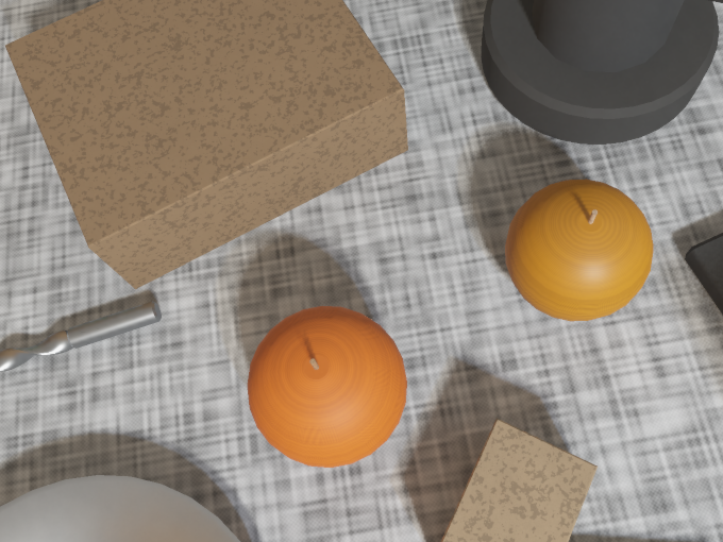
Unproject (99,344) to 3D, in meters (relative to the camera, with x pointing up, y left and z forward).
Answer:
(-0.043, 0.152, 0.412)

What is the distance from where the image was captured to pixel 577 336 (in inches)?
15.20

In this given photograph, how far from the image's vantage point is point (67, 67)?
1.346ft

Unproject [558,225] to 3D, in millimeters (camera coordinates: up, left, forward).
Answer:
(22, -95, 340)

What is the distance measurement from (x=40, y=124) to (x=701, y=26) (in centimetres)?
38.2

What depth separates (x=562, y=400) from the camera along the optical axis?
37.4cm

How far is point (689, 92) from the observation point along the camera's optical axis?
0.406 meters

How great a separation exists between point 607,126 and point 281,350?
230mm

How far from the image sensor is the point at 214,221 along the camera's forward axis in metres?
0.402

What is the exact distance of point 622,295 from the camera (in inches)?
13.52

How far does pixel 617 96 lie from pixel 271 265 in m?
0.221

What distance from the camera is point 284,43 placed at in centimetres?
40.2

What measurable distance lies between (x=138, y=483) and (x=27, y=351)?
0.108m

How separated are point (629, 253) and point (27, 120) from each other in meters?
0.390

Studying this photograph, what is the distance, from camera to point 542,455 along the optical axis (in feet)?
1.072

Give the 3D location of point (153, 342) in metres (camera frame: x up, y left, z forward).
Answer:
(-0.041, 0.120, 0.409)

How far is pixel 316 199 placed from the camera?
0.434 meters
